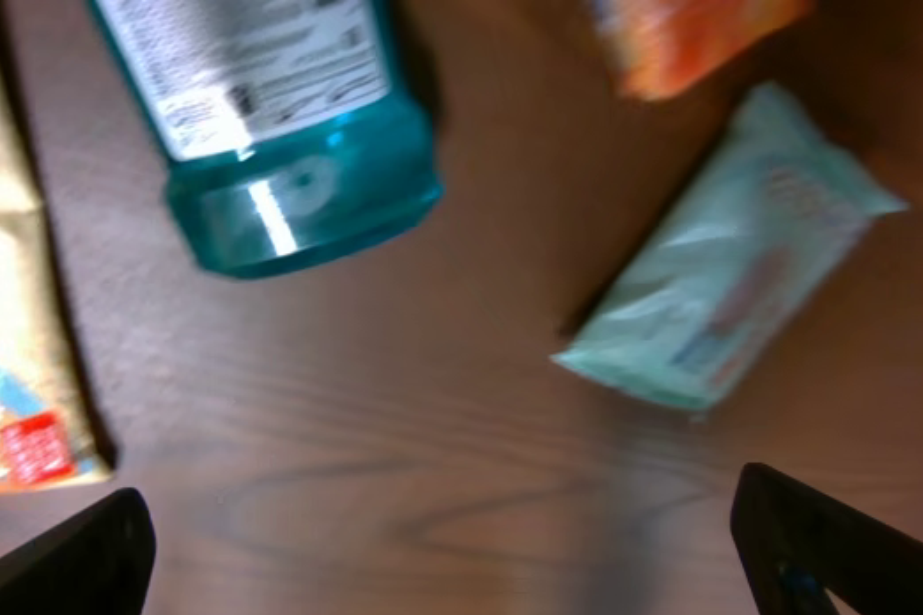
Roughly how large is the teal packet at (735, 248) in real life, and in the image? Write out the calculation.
True size: about 12.1 cm
Endpoints: (608, 384), (832, 145)
Apparent size = sqrt((832 - 608)^2 + (384 - 145)^2) = 328 px
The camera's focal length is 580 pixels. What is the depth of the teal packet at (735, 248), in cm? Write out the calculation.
Distance = focal length * true size / apparent size = 580 * 12.1 / 328 = 21.4 cm
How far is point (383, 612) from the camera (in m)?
0.316
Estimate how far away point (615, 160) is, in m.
0.213
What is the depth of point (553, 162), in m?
0.208
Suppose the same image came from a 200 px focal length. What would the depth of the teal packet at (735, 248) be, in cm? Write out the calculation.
Distance = focal length * true size / apparent size = 200 * 12.1 / 328 = 7.4 cm
